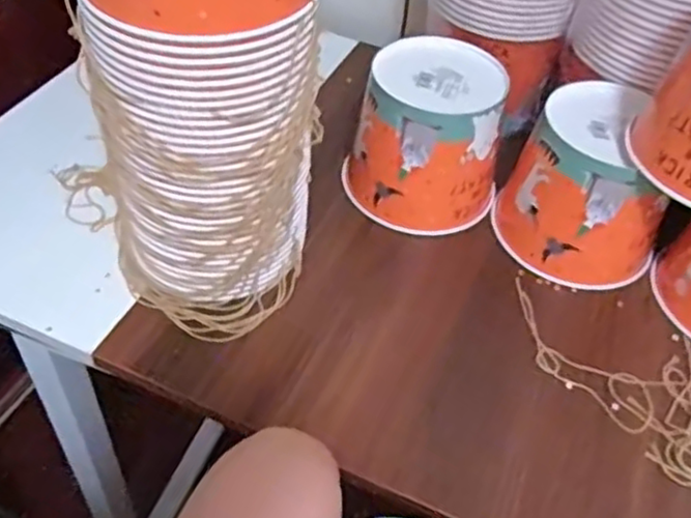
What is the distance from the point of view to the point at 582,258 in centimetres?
66.4

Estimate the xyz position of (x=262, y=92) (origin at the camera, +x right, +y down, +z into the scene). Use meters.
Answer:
(-0.058, -0.116, 0.492)

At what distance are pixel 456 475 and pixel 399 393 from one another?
81mm

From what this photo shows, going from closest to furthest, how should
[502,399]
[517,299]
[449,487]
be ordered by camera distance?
1. [449,487]
2. [502,399]
3. [517,299]

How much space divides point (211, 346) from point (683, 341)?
16.74 inches

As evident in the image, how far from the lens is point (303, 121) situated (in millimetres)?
547

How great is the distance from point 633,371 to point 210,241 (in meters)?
0.38

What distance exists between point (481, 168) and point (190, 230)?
291mm

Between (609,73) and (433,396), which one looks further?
(609,73)

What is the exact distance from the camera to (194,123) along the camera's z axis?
501 mm

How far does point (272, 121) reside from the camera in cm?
51.4

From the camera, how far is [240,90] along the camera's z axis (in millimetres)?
488

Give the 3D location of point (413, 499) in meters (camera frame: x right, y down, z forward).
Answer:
(0.052, 0.182, 0.533)

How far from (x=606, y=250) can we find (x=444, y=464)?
0.850ft

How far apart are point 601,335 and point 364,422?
0.24 m

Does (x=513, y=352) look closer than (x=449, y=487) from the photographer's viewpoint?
No

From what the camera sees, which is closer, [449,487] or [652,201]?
[449,487]

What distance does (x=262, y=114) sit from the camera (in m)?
0.50

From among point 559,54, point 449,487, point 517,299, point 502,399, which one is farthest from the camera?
point 559,54

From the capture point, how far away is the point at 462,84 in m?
0.69

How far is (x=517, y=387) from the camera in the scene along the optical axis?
23.61 inches

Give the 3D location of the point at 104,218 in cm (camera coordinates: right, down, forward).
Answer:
(-24.2, -4.1, 70.4)

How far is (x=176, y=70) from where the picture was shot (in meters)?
0.48
